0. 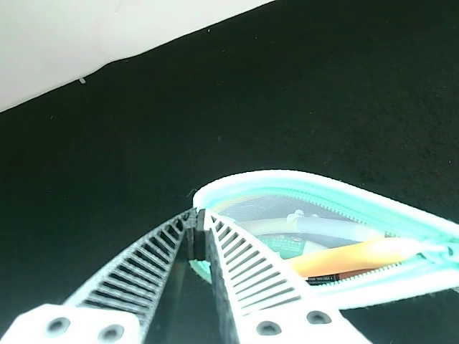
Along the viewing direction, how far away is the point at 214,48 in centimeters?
It's 33.2 cm away.
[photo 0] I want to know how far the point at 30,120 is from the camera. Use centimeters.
Somewhere near 35.9 cm.
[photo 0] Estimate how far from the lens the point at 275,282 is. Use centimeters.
About 9.3 cm from the camera.
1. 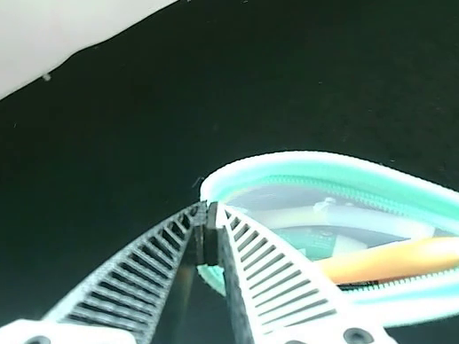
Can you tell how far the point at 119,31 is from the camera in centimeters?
Depth: 34.2 cm.
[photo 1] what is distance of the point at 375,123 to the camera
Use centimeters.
It's about 28.9 cm away.
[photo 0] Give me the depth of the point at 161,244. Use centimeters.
11.5 cm.
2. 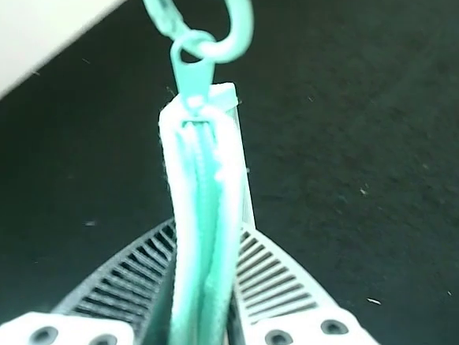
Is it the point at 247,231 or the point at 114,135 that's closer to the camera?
The point at 247,231 is closer.
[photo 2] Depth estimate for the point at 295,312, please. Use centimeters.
It's roughly 8.5 cm from the lens.
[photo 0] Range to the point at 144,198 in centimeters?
Depth: 32.6 cm.
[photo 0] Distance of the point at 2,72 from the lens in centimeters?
Around 35.0 cm.
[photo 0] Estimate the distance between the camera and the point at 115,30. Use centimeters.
About 34.9 cm from the camera.
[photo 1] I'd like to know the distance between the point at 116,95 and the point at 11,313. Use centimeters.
Somewhere around 20.4 cm.
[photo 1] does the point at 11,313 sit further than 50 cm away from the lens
No
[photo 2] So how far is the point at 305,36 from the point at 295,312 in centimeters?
Roughly 29.6 cm in a straight line.
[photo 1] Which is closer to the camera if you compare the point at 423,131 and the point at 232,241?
The point at 232,241, it seems.
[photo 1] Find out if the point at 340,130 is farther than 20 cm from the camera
Yes
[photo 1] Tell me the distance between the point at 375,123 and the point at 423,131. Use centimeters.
I'd say 3.4 cm.
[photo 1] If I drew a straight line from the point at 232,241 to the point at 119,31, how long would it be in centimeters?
Roughly 28.3 cm.
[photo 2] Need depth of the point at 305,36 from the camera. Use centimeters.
Its depth is about 32.9 cm.
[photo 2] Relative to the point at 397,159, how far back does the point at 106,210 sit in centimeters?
The point at 106,210 is farther by 5.4 cm.
